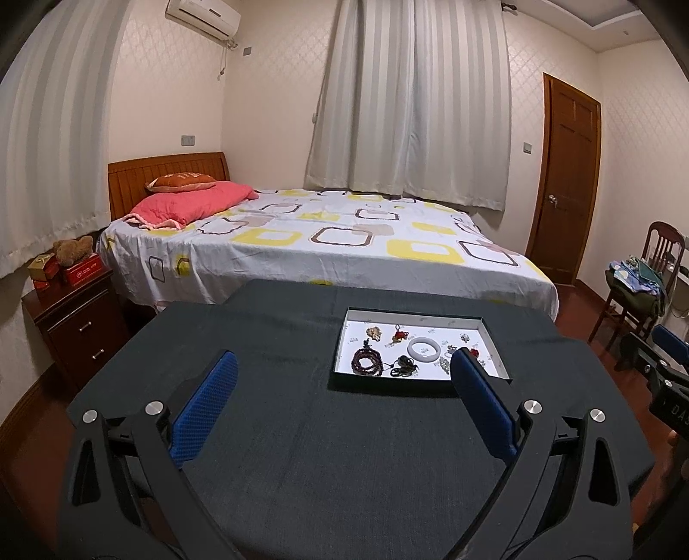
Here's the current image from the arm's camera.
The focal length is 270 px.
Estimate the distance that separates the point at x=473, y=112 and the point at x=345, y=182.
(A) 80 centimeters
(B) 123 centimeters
B
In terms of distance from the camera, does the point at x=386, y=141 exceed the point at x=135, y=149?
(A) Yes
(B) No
A
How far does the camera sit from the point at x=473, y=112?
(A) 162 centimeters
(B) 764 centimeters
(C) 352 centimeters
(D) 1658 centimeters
A
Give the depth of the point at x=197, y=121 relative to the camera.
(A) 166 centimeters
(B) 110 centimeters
A
